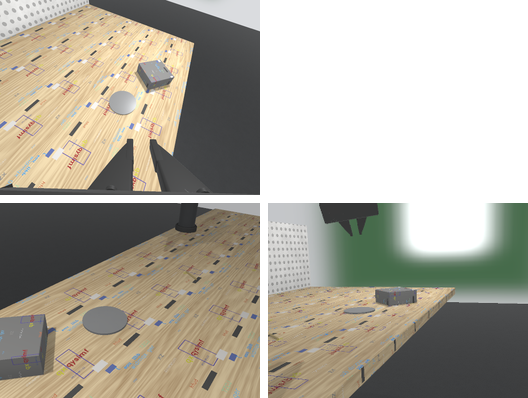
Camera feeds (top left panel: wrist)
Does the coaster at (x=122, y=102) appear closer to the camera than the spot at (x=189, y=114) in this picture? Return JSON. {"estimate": true}
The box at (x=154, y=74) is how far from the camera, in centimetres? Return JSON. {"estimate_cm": 40.4}
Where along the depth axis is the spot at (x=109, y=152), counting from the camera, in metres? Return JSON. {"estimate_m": 0.282}
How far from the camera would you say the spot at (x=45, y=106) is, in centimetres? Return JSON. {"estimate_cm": 32.4}
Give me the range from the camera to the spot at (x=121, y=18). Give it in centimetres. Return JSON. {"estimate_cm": 71.2}
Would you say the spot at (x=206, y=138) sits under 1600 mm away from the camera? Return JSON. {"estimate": true}
